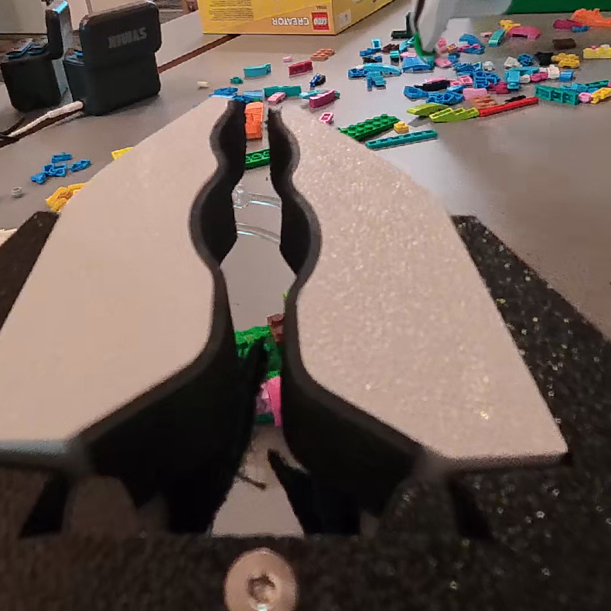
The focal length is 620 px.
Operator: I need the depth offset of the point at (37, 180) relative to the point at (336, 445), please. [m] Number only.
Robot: 0.333
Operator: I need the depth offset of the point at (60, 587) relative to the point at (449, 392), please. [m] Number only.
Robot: -0.021
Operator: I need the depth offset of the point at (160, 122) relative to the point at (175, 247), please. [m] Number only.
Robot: 0.402
